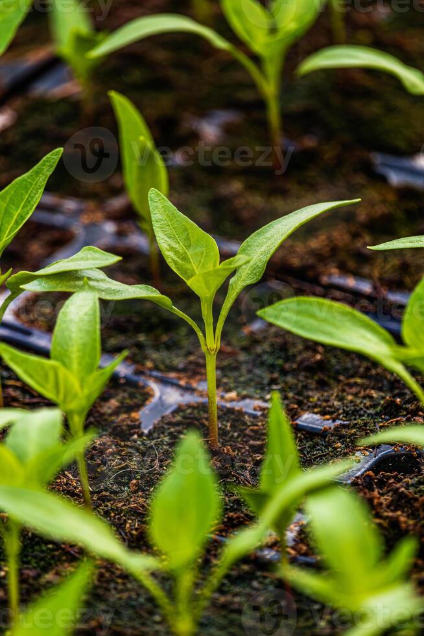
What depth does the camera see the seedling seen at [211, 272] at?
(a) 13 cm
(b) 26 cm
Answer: b
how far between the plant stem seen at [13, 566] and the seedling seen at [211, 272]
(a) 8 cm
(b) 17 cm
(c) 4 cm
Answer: a
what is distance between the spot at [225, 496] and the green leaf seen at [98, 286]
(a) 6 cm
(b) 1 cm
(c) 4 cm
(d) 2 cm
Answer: a
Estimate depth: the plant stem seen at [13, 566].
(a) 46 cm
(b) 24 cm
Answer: b
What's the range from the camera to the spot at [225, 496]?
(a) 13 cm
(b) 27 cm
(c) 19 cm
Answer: b
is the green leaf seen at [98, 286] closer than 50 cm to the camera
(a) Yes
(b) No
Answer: a
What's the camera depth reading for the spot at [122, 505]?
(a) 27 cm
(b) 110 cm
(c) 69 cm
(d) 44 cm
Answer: a
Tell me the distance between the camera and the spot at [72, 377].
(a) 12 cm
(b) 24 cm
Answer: b
